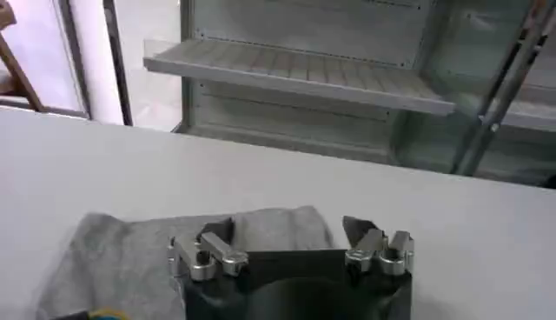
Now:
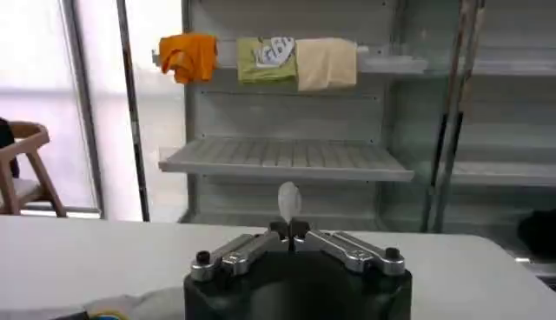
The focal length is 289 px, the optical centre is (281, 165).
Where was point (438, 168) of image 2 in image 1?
[490, 104]
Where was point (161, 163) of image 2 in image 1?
[145, 60]
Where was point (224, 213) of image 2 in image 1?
[222, 130]
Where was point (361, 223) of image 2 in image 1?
[374, 157]
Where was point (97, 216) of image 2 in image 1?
[85, 119]
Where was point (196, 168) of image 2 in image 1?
[190, 70]
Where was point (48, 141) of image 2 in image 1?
[14, 22]
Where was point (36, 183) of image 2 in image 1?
[6, 73]
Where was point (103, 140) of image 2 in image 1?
[85, 30]
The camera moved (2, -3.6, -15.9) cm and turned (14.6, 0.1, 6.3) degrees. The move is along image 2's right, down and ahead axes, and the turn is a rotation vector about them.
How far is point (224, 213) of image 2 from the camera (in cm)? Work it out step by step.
Match in image 1: (222, 130)
Lens distortion: small
With the camera's turn undone = (222, 130) rotated by (-14.6, -0.1, -6.3) degrees = (222, 211)
Shift in x = 222 − 224 = -2 px, too small to triangulate
Depth by eye ≈ 144.2 cm
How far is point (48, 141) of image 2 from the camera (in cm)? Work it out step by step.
Match in image 1: (14, 22)
Lens distortion: small
With the camera's turn undone = (14, 22) rotated by (-14.6, -0.1, -6.3) degrees = (24, 132)
Shift in x = 24 − 48 = -24 px
Pixels from centre = 24 − 281 = -257 px
Depth = (focal length × move right − pixels from centre × move ahead) / shift = (289 × 2 − (-257) × (-15.9)) / (-24) = (578 − 4086.3) / (-24) = -3508.3 / (-24) = 146.2 cm
